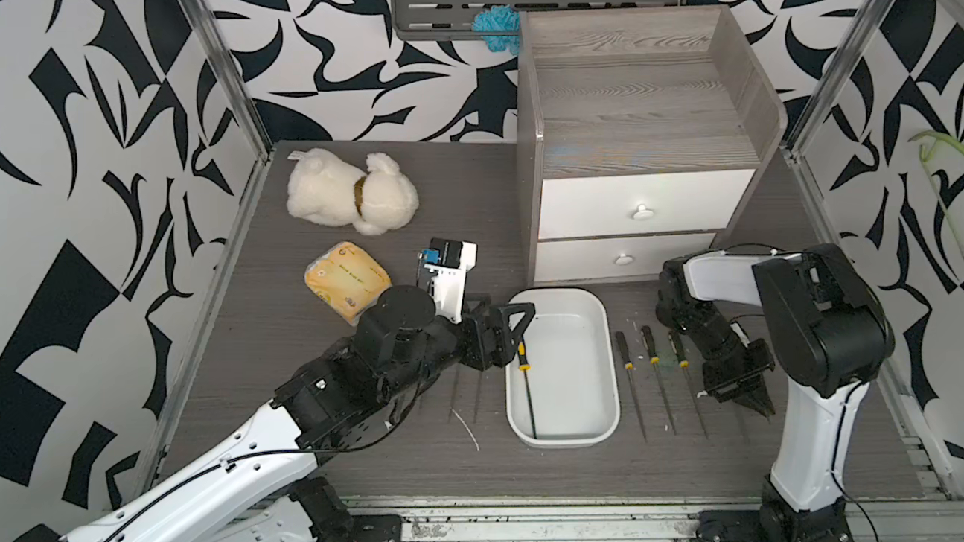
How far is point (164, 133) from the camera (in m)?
0.940
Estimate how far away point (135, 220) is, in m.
0.859
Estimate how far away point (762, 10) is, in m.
1.038
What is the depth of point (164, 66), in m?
0.927
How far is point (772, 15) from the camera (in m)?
1.043
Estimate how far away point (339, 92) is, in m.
1.173
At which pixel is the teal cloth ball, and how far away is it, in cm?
(500, 27), 92.1 cm
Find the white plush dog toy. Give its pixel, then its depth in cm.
(324, 189), 99.9 cm
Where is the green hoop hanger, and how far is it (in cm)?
(931, 138), 85.5 cm
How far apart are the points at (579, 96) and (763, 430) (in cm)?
58.0
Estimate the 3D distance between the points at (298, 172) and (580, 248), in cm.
51.6
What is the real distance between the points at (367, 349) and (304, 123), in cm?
81.9
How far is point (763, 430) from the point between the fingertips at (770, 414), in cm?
4.0
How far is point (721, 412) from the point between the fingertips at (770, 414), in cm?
7.0
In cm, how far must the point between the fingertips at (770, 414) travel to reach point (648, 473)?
20.1
